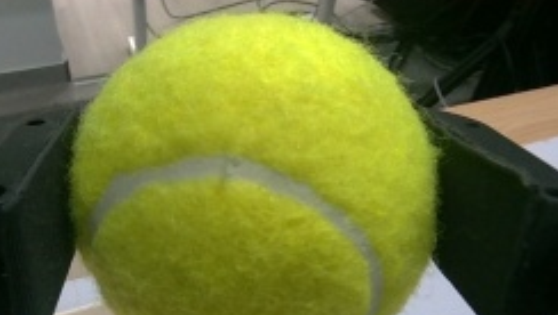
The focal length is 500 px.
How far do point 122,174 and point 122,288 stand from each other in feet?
0.07

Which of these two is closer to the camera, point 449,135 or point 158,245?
point 158,245

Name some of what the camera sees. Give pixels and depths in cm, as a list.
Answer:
- held ball [250,190]: 7.6 cm

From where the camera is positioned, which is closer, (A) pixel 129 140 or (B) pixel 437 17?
(A) pixel 129 140

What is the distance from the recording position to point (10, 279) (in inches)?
2.87

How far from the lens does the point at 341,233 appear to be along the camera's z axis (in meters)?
0.08

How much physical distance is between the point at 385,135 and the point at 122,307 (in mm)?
56

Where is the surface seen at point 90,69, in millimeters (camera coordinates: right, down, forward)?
(-701, -328, 1781)

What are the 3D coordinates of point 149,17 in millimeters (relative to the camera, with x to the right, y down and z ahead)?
(-563, -611, 2127)

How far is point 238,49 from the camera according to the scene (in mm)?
83

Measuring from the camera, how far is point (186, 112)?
79 mm

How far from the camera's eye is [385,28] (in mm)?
2275

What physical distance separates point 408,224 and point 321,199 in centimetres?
1.9

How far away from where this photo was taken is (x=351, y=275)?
81mm

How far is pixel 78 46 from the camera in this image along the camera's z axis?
1.90 metres

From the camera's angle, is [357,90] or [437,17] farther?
[437,17]

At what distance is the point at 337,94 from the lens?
0.08m

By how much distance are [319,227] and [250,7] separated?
2.35 metres
